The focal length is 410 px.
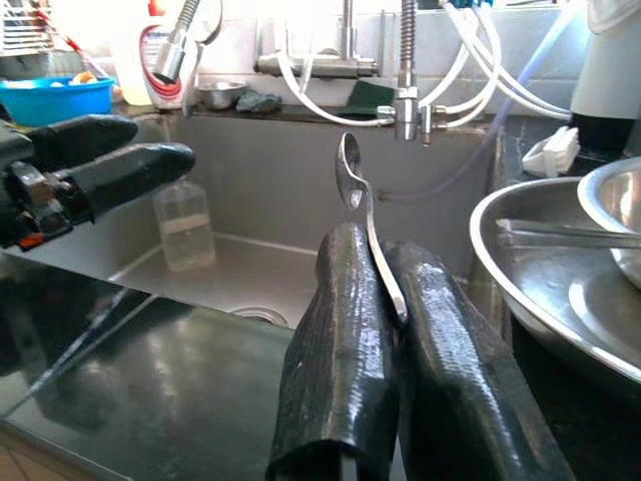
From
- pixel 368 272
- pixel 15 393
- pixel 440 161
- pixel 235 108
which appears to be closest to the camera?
pixel 368 272

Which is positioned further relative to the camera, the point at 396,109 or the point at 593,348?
the point at 396,109

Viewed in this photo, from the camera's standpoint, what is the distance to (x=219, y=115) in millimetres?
607

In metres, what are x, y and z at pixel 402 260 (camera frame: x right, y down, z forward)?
(0.016, 0.005, 0.080)

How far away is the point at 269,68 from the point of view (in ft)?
1.830

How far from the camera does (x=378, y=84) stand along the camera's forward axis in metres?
0.549

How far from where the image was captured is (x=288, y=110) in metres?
0.591

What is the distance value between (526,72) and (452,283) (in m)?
0.460

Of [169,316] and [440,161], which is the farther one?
[440,161]

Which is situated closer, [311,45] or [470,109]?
[470,109]

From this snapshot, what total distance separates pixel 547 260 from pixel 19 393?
22.4cm

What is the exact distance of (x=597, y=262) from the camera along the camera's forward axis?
187mm

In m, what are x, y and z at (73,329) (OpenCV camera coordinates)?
(-0.106, 0.041, 0.173)

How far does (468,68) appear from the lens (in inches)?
18.79

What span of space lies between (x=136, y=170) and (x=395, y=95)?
0.878ft

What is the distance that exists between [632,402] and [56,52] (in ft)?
2.767

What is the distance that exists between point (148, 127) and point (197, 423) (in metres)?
0.595

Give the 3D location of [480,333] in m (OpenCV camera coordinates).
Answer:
(0.025, 0.015, 0.062)

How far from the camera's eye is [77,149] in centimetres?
25.5

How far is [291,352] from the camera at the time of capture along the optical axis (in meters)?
0.063

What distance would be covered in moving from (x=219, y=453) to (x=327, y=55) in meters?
0.506

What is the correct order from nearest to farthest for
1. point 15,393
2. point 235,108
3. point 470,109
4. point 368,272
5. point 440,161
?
point 368,272
point 15,393
point 470,109
point 440,161
point 235,108

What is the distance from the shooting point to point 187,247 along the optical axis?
2.020ft
